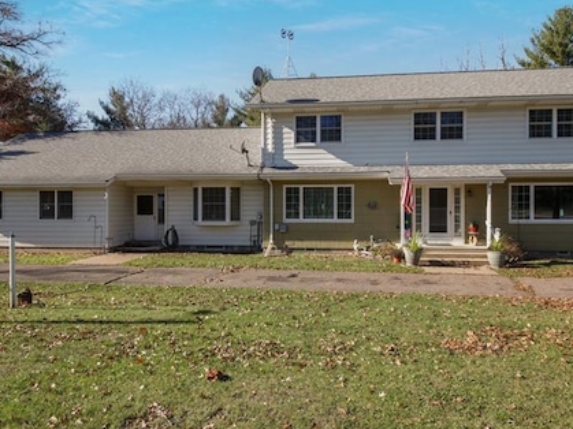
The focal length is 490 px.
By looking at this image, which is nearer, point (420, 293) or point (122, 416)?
point (122, 416)

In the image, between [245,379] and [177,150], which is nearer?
[245,379]

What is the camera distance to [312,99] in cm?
1833

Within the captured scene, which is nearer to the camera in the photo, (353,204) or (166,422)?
(166,422)

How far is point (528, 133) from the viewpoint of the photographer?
55.6 ft

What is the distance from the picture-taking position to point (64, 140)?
23015 mm

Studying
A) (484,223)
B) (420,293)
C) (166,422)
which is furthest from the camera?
(484,223)

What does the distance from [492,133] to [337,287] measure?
963 centimetres

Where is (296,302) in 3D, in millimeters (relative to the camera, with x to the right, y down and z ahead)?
(185, 1659, 9320)

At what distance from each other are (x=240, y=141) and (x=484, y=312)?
14.5 m

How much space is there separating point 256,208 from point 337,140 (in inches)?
154

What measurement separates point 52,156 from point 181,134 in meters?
5.41

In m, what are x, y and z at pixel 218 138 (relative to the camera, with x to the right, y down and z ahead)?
(-2.95, -3.30, 21.50)

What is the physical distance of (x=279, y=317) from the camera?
8.06m

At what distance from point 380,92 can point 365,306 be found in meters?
11.6

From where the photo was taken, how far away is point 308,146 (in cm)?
1807

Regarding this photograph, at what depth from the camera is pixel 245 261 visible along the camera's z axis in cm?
1546

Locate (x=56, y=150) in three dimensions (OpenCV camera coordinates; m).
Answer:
(-9.97, -2.77, 21.69)

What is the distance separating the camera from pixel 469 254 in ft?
51.0

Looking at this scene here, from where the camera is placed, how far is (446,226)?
55.9ft

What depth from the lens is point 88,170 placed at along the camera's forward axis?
19235 mm

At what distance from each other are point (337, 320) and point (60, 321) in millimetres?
4322

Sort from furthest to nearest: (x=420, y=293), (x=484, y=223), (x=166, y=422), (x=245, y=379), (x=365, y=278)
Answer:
1. (x=484, y=223)
2. (x=365, y=278)
3. (x=420, y=293)
4. (x=245, y=379)
5. (x=166, y=422)
